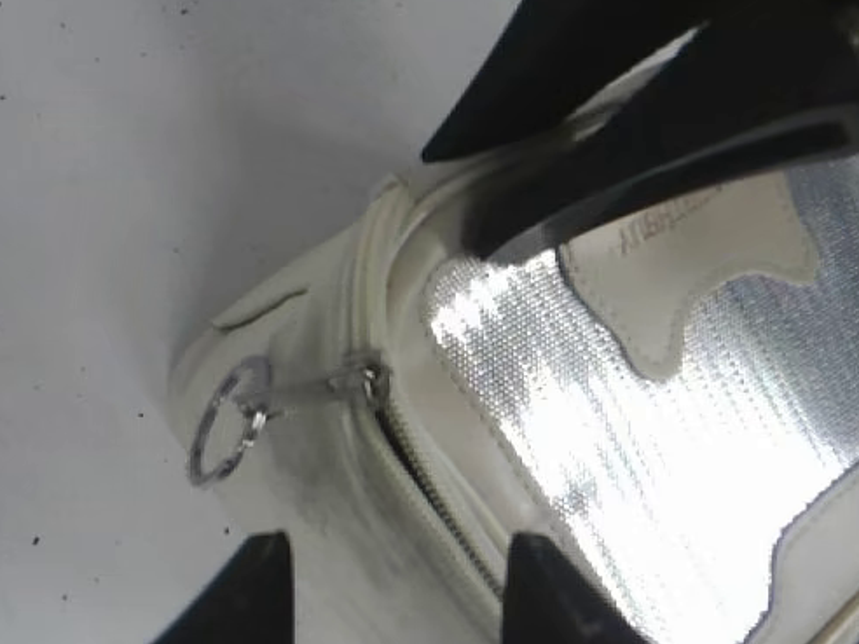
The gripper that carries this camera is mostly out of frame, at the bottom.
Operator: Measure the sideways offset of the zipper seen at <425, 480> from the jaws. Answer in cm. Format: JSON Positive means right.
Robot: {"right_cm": 0.5}
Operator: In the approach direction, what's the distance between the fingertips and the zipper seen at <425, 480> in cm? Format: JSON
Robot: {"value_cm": 4.5}
